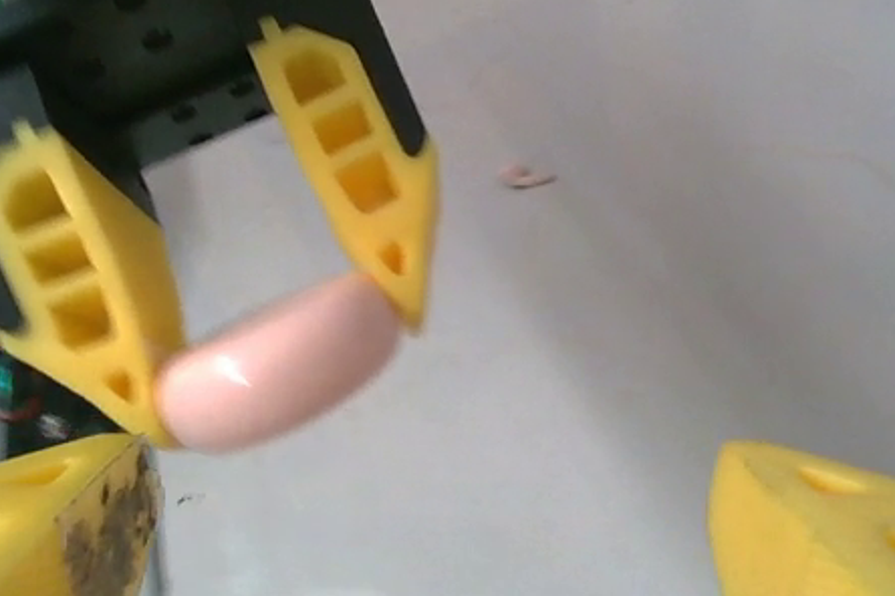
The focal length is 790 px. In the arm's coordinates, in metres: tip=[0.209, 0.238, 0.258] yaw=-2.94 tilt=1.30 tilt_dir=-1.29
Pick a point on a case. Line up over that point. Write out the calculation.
Case: at (273, 363)
Going straight down, the gripper lands: below the picture
Gap right in the picture ≈ -0.033 m
Gap up in the picture ≈ 0.032 m
Picture right, in the arm's axes = (cos(yaw), sin(yaw)) = (cos(-2.94), sin(-2.94)) = (-0.980, -0.200)
Picture up, in the arm's axes = (-sin(yaw), cos(yaw)) = (0.200, -0.980)
Move = gap right × picture right + gap up × picture up = -0.033 × (-0.980, -0.200) + 0.032 × (0.200, -0.980) = (0.039, -0.025) m
Goal = tip + move = (0.209, 0.238) + (0.039, -0.025) = (0.248, 0.213) m
Length of the move = √(0.039² + (-0.025)²) = 0.046 m
Lined up to begin with (within 0.02 m)? 0.046 ≥ 0.02, so no
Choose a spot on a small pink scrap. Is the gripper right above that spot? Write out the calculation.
Small pink scrap: at (529, 180)
Going straight down, the gripper lands: below the picture
Gap right in the picture ≈ -0.007 m
Gap up in the picture ≈ 0.315 m
Picture right, in the arm's axes = (cos(yaw), sin(yaw)) = (cos(-2.94), sin(-2.94)) = (-0.980, -0.200)
Picture up, in the arm's axes = (-sin(yaw), cos(yaw)) = (0.200, -0.980)
Move = gap right × picture right + gap up × picture up = -0.007 × (-0.980, -0.200) + 0.315 × (0.200, -0.980) = (0.070, -0.307) m
Goal = tip + move = (0.209, 0.238) + (0.070, -0.307) = (0.279, -0.069) m
Length of the move = √(0.070² + (-0.307)²) = 0.315 m
Lined up (within 0.02 m)? 0.315 ≥ 0.02, so no
